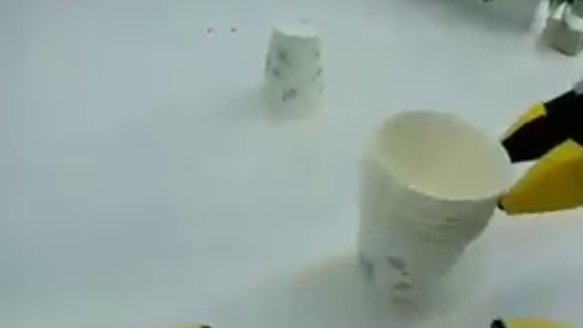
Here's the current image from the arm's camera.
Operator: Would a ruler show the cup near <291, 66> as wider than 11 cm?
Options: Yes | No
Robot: No
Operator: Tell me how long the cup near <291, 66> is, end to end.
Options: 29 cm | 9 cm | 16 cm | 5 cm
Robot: 9 cm
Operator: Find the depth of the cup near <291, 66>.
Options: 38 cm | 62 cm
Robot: 38 cm
